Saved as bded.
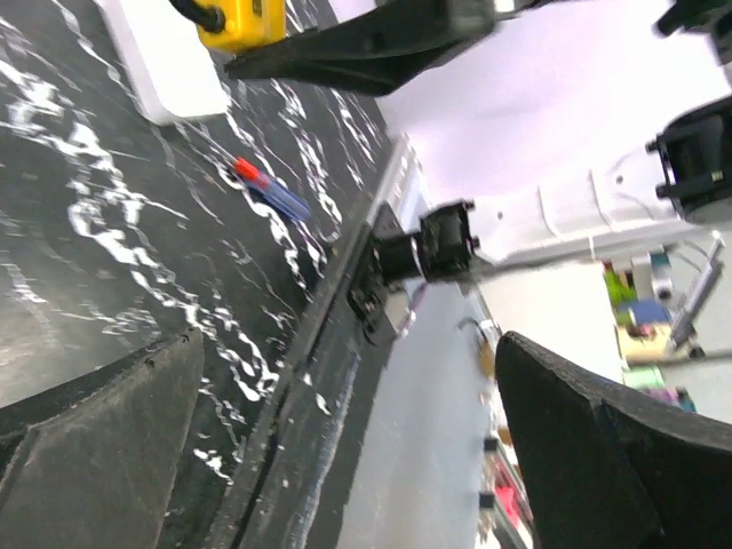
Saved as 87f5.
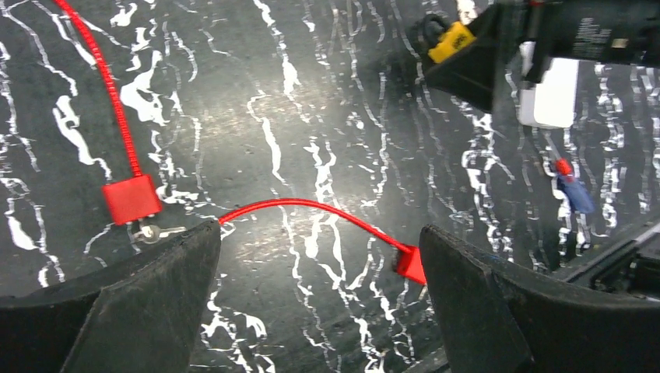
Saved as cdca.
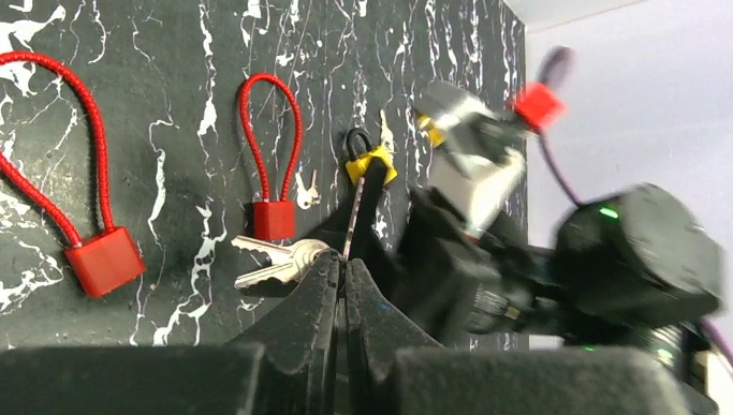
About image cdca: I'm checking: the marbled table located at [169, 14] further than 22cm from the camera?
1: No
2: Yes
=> 2
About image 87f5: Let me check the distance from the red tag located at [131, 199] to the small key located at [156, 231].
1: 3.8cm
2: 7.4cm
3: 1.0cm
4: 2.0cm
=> 1
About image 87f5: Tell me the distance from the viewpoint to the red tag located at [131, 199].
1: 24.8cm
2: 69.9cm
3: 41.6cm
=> 1
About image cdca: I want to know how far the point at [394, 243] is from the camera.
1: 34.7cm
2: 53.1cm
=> 2
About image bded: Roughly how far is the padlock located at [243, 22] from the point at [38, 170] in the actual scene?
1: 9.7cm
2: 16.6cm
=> 2
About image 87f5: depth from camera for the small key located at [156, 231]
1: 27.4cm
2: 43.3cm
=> 1
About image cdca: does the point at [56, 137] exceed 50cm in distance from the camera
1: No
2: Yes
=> 1
